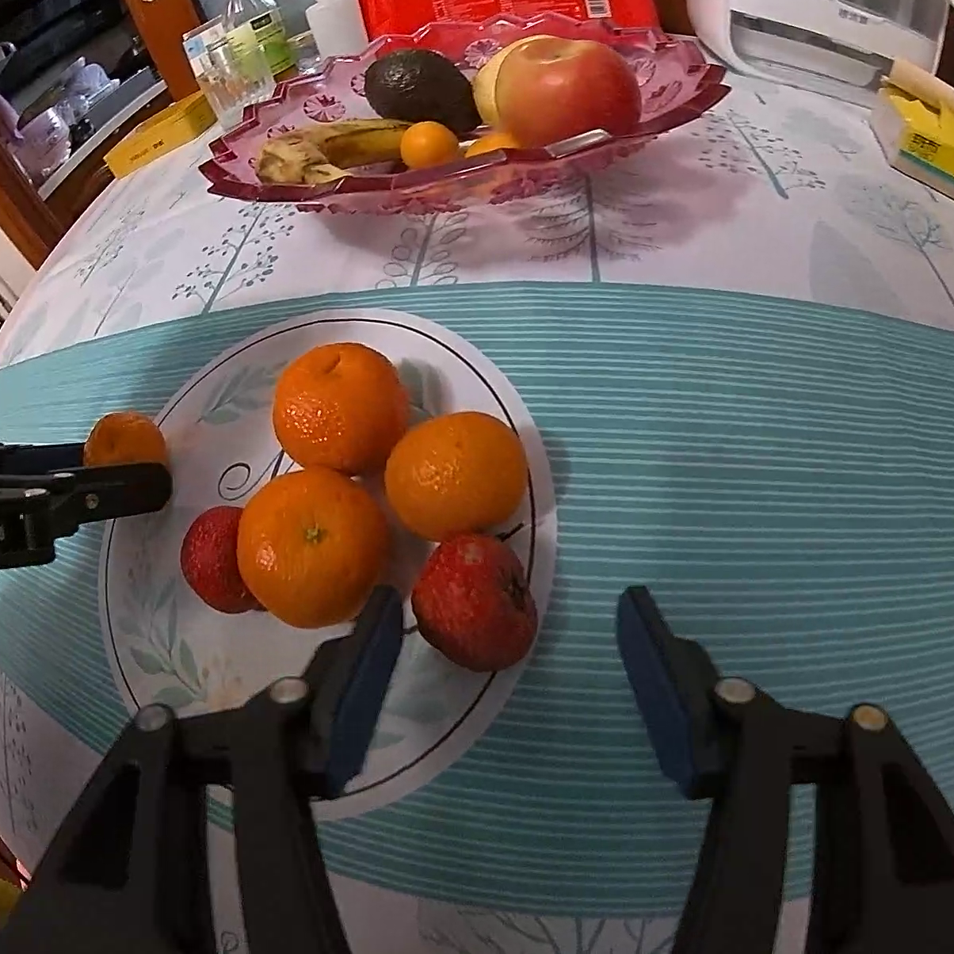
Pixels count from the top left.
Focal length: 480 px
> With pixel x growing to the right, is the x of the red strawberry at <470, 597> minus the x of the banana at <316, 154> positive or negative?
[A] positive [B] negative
[A]
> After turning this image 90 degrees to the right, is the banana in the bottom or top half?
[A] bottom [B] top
[B]
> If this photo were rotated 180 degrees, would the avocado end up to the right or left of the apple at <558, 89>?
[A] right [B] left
[A]
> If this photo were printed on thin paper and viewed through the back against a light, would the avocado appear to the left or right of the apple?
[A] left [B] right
[B]
